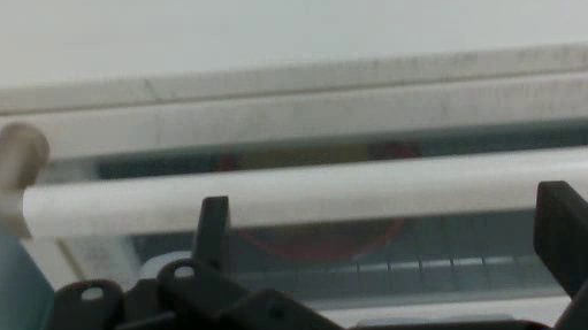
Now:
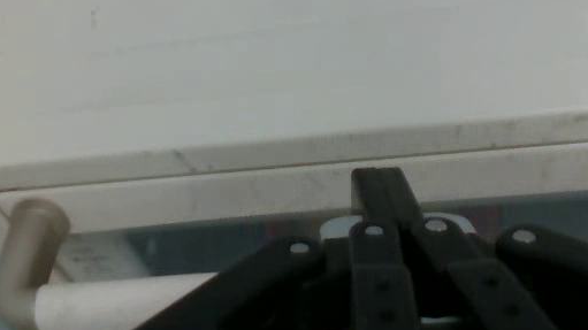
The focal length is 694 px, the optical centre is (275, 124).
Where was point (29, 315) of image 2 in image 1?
[16, 210]
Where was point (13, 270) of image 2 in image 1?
[2, 175]
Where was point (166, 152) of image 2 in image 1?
[138, 81]
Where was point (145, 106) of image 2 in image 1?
[120, 46]
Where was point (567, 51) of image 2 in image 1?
[471, 8]
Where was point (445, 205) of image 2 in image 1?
[371, 135]
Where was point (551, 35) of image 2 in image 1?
out of view
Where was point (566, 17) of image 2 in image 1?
out of view
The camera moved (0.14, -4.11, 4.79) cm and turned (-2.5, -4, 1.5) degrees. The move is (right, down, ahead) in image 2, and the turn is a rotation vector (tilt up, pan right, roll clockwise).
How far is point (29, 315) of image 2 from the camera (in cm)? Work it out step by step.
Same point in image 1: (16, 210)
Lens distortion: small
Without the rotation = (16, 210) rotated by (2.5, 4, -1.5) degrees = (73, 184)
Parallax in y = 184 - 315 = -131 px
Pixels from centre = 184 - 124 = 60 px
Depth = (focal length * move down - pixels from centre * move ahead) / parallax = (694 * (-4.11) - 60 * 4.79) / (-131) = (-2852.34 - 287.4) / (-131) = -3139.74 / (-131) = 24.0 cm
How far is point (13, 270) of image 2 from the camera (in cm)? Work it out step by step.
Same point in image 1: (2, 175)
Lens distortion: small
Without the rotation = (2, 175) rotated by (2.5, 4, -1.5) degrees = (58, 150)
Parallax in y = 150 - 270 = -120 px
Pixels from centre = 150 - 124 = 26 px
Depth = (focal length * move down - pixels from centre * move ahead) / parallax = (694 * (-4.11) - 26 * 4.79) / (-120) = (-2852.34 - 124.54) / (-120) = -2976.88 / (-120) = 24.8 cm
